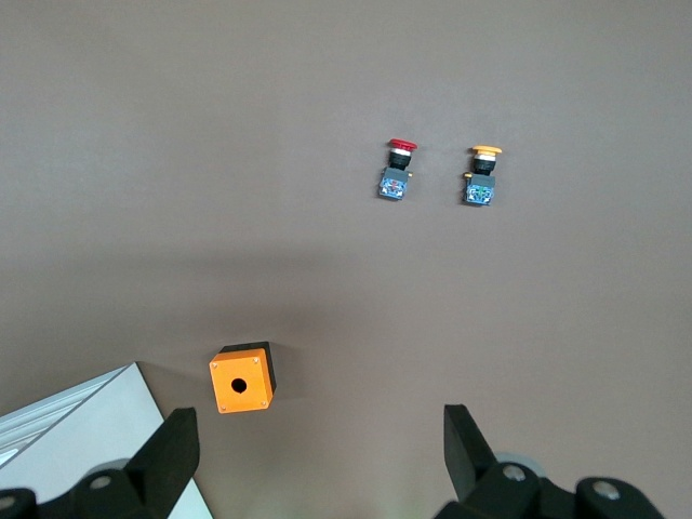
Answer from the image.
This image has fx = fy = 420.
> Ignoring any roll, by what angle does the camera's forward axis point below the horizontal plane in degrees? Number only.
81
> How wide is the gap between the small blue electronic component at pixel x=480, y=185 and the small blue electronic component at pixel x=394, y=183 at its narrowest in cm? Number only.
8
